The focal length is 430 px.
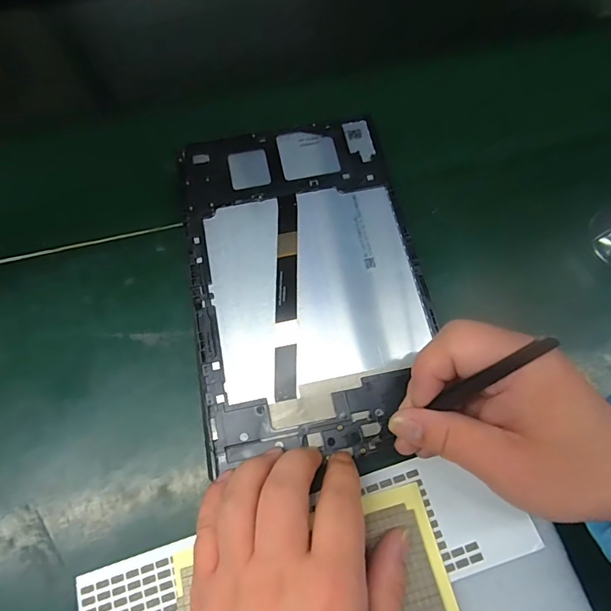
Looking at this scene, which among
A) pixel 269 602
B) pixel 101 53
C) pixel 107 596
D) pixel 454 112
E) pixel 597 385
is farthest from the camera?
pixel 454 112

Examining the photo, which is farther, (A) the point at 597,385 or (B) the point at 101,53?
(B) the point at 101,53

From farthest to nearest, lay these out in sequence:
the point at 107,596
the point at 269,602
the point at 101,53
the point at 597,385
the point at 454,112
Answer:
the point at 454,112 > the point at 101,53 > the point at 597,385 > the point at 107,596 > the point at 269,602

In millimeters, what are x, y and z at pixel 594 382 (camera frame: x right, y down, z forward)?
(186, 50, 276)

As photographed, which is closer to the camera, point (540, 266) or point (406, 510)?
point (406, 510)

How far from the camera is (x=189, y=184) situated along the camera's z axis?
0.31 m

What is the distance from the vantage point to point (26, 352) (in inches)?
11.27

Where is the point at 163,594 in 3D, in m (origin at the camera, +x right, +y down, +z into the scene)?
(-0.076, 0.154, 0.229)

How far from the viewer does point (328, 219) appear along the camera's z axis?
0.987 ft

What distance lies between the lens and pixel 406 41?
108.5 cm

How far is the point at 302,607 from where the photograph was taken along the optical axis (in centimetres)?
17.6

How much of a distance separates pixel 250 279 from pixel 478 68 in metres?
1.03

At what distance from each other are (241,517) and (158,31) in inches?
40.65

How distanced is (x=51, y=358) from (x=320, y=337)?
179 mm

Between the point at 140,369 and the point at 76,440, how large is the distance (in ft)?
0.18

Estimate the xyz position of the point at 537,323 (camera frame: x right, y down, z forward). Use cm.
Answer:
(15.7, 1.2, 29.0)

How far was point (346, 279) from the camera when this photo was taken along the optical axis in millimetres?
287

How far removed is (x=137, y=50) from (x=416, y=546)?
3.399ft

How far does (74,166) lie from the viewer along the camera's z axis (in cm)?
91.8

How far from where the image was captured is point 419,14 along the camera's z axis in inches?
40.44

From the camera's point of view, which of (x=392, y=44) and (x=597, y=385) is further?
(x=392, y=44)

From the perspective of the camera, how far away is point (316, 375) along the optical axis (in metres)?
0.26

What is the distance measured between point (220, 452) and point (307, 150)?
22.0 centimetres
